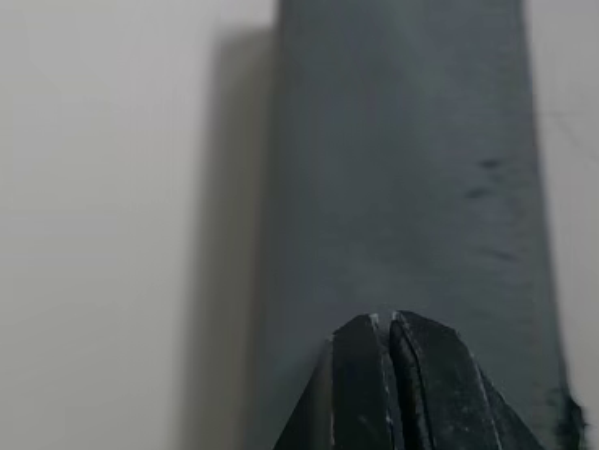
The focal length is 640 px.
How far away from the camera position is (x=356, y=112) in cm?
11.6

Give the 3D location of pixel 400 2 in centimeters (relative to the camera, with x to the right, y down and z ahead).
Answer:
(2.0, -4.3, 12.8)

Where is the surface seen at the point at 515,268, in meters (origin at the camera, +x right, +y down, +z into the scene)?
(0.035, 0.007, 0.103)

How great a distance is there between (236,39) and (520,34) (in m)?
0.070

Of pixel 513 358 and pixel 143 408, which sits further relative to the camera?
pixel 143 408

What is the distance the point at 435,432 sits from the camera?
0.063m

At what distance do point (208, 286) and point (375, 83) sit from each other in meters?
0.053

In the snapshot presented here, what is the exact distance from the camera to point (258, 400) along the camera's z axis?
9.7 centimetres

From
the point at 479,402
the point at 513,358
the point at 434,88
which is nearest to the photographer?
the point at 479,402

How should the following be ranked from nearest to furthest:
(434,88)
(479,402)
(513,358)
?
1. (479,402)
2. (513,358)
3. (434,88)

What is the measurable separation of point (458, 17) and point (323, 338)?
7.0 centimetres

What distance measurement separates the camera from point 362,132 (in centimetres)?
11.4

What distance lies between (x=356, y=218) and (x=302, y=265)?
0.040 ft

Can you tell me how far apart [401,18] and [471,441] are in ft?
0.290

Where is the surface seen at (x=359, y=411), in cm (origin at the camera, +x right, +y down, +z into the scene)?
(0.6, 2.0, 6.6)

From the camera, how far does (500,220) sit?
10.7 cm

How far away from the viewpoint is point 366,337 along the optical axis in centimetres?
8.3

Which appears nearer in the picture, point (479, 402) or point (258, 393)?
point (479, 402)

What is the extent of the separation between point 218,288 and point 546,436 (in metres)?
0.071

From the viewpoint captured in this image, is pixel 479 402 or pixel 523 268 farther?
pixel 523 268

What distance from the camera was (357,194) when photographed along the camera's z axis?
109 mm

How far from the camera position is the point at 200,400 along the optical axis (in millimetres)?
123

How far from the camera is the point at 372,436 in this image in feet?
0.208
